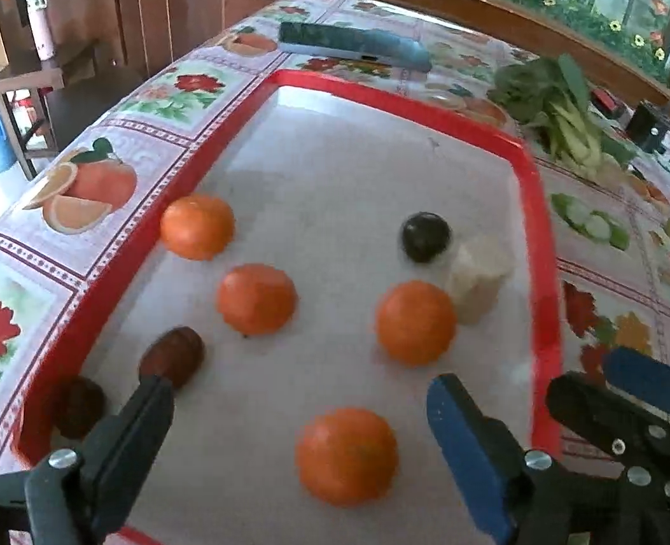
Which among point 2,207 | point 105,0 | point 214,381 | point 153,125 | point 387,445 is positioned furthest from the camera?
point 2,207

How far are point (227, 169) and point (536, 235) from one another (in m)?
0.195

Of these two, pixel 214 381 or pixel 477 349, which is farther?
pixel 477 349

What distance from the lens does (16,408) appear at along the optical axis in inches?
4.92

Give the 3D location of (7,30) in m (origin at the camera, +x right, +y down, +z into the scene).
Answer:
(-1.437, -1.114, 1.028)

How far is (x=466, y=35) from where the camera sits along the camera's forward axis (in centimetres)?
47.6

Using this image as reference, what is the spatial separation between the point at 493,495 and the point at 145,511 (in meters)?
0.125

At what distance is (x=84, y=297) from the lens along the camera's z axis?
0.449 feet

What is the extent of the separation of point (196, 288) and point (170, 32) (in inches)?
53.84

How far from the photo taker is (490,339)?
0.625 feet

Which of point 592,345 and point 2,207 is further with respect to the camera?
point 2,207

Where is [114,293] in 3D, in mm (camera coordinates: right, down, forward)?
(-97, 10, 154)

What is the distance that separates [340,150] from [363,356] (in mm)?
148

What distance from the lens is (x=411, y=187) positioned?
0.248 metres

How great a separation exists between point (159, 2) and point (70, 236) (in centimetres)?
129.5

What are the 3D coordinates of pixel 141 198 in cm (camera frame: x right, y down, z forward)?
(-11.2, -4.3, 20.6)

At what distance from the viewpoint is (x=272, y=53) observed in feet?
1.127

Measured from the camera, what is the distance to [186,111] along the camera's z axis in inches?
10.19

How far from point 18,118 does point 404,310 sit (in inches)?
69.25

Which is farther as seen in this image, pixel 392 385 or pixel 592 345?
pixel 592 345

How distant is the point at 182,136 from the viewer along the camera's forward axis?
9.57 inches

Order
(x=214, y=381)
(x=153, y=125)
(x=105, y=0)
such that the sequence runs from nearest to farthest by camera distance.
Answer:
(x=214, y=381) < (x=153, y=125) < (x=105, y=0)

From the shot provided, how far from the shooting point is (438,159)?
0.273 m
